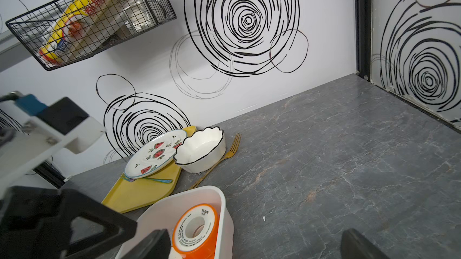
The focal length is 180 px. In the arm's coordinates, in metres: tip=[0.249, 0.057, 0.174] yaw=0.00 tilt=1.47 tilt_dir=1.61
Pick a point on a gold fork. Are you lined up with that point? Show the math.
Gold fork: pixel (235, 145)
Going straight down, the gripper lands: below the picture
Offset right in the picture ≈ -0.120 m
Offset up in the picture ≈ 0.340 m
Picture right, in the arm's axes = (cos(yaw), sin(yaw)) = (cos(0.00), sin(0.00)) = (1.000, 0.000)
Picture up, in the arm's axes = (-sin(yaw), cos(yaw)) = (0.000, 1.000)
Move = offset right × picture right + offset up × picture up = -0.120 × (1.000, 0.000) + 0.340 × (0.000, 1.000) = (-0.120, 0.340) m
New position = tip + move = (0.249, 0.057) + (-0.120, 0.340) = (0.129, 0.397) m
Length of the move = √((-0.120)² + 0.340²) = 0.361 m
Lined up (within 0.02 m)? 0.361 ≥ 0.02, so no
